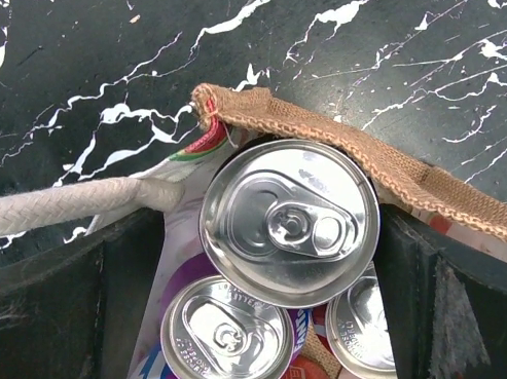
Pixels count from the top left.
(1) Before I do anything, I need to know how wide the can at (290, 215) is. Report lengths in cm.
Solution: 5.3 centimetres
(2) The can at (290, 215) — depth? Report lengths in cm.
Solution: 12.0 centimetres
